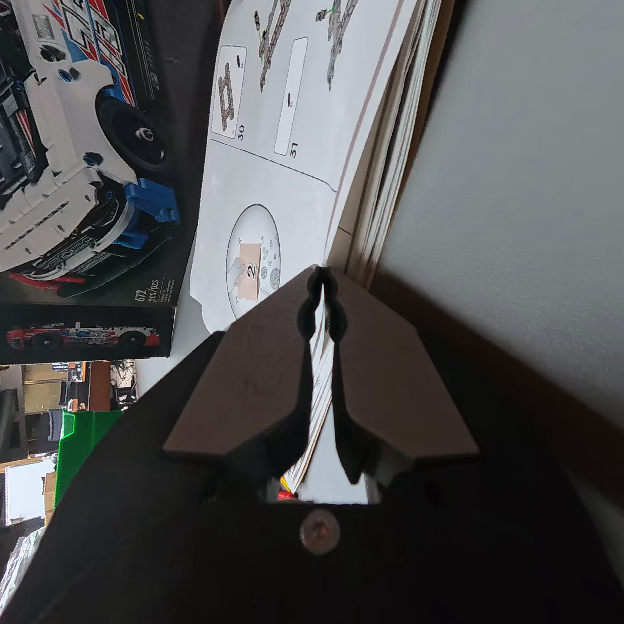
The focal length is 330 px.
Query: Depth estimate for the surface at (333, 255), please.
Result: 137mm.
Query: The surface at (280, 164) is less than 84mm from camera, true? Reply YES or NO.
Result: NO.
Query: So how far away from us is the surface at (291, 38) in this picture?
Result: 163mm.
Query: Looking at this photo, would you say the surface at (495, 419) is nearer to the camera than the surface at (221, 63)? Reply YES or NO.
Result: YES.
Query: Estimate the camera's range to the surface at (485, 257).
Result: 93mm.
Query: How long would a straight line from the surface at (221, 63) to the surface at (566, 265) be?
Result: 257mm.
